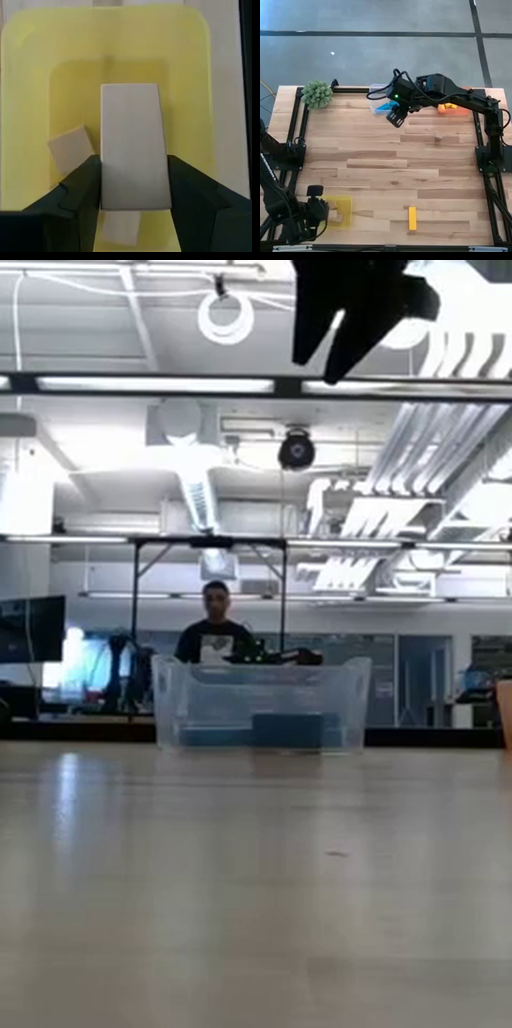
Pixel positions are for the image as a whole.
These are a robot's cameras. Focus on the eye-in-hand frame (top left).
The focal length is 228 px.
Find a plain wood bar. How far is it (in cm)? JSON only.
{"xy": [129, 133], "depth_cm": 10.3}
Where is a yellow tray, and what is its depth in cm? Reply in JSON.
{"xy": [28, 83], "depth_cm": 20.2}
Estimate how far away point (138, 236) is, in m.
0.193
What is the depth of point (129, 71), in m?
0.202
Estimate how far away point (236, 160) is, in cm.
19.9
